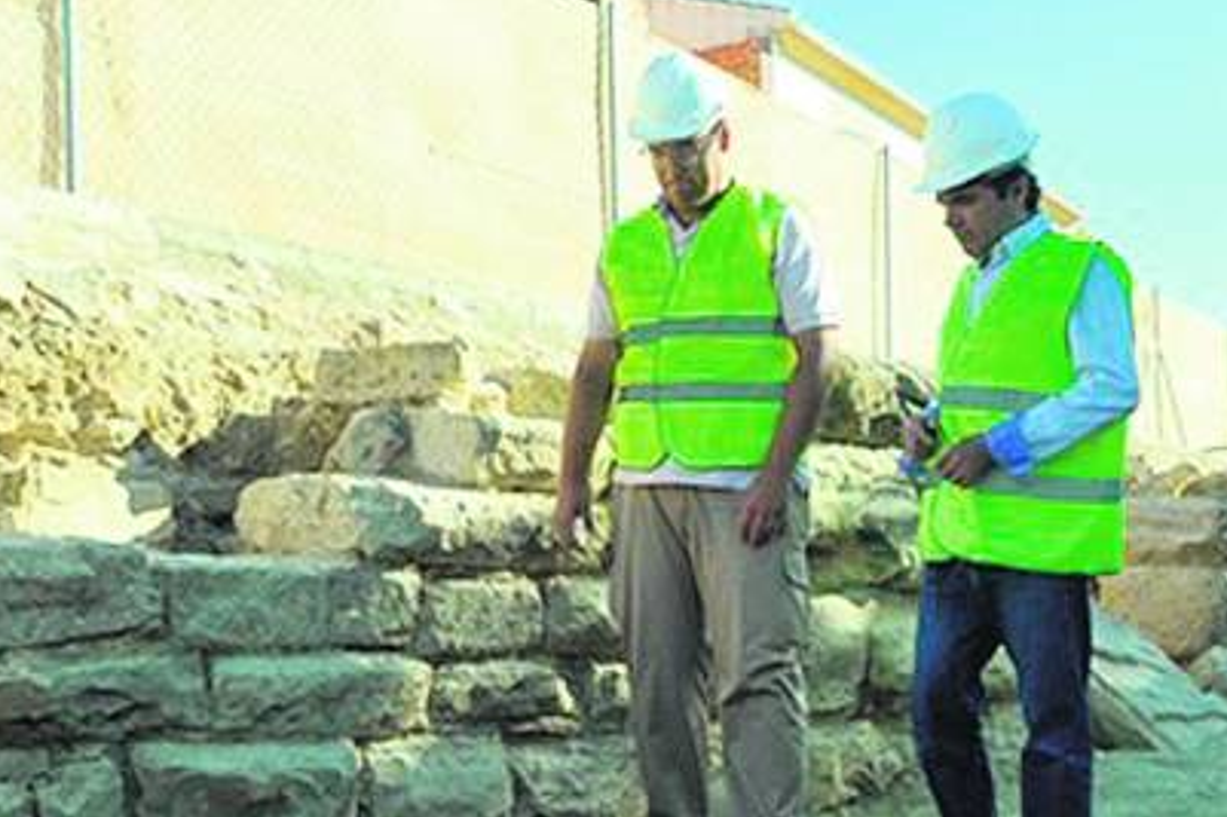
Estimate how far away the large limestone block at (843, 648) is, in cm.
506.2
